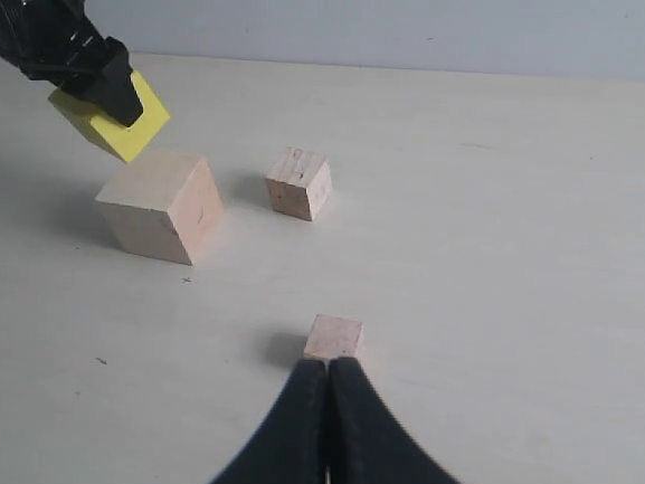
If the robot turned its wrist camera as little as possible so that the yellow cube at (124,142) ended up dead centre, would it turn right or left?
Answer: Left.
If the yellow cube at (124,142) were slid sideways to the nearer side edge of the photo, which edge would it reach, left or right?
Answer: Left.
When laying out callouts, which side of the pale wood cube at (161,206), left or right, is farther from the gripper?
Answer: Left.
